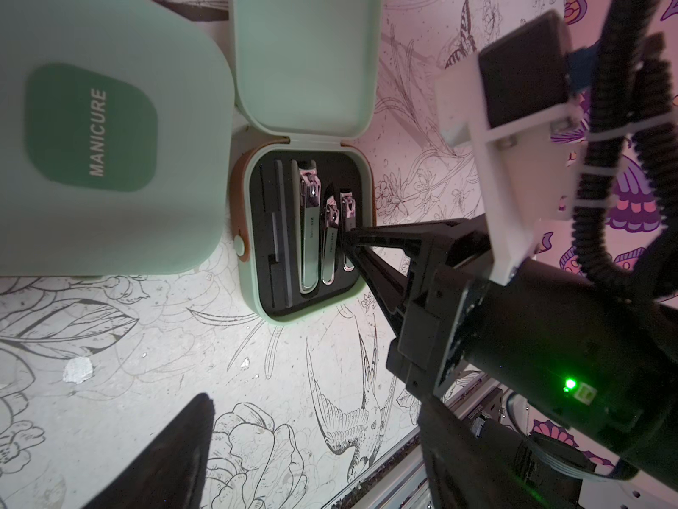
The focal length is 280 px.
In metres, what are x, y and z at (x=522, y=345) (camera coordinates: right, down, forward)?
(0.074, 0.035, 0.123)

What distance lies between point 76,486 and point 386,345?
0.241 m

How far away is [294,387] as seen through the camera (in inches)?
8.71

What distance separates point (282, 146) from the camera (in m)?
0.168

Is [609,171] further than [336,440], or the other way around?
[336,440]

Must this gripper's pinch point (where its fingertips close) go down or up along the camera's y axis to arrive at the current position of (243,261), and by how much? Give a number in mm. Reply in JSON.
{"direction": "up", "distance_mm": 45}

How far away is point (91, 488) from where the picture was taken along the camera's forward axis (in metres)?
0.139

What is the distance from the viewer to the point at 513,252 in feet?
0.407

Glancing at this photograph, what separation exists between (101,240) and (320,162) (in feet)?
0.424

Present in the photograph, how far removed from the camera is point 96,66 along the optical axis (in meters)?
0.100

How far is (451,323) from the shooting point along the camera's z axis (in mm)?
116

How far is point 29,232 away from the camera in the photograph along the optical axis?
94 mm

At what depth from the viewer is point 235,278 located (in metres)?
0.178

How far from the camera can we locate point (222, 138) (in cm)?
13.6

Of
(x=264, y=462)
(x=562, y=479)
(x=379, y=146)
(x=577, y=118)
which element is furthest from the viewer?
(x=562, y=479)

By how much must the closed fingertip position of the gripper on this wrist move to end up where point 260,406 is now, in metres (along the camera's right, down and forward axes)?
(-0.050, 0.053, 0.107)

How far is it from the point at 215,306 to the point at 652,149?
0.200 metres

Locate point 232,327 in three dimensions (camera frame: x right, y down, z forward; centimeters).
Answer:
(-7.0, 4.4, 18.0)

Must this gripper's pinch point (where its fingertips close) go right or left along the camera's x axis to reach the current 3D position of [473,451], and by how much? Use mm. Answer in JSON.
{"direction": "right", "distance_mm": 39}

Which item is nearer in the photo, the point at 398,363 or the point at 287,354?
the point at 398,363

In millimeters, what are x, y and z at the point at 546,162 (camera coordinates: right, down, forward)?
(82, -34, 120)

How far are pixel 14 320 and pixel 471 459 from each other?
0.577 feet

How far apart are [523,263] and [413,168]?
0.172 meters

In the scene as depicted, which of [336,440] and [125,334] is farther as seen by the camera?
[336,440]

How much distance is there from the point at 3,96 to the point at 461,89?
16.8cm

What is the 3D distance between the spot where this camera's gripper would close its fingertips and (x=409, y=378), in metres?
0.056

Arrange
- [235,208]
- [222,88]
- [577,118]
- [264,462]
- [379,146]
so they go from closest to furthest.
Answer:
[577,118]
[222,88]
[235,208]
[264,462]
[379,146]
